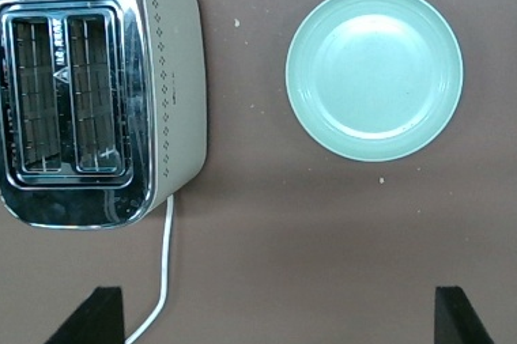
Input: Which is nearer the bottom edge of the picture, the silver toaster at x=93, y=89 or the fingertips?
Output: the fingertips
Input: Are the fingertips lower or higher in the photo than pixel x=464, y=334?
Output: higher
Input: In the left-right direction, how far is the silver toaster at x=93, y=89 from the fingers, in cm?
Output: 19 centimetres to the left
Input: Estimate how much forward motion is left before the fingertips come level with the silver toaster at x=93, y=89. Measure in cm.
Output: approximately 32 centimetres
